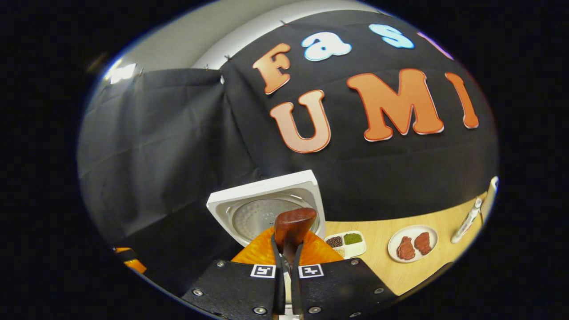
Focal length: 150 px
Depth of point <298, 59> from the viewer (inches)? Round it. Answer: ~21 in.
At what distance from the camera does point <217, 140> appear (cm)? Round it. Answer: ~76 cm.
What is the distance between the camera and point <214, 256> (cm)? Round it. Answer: ~56 cm.
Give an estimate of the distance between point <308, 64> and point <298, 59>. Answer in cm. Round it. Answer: ~7 cm.
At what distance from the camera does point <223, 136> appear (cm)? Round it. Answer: ~80 cm.
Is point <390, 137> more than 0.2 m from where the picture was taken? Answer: Yes.
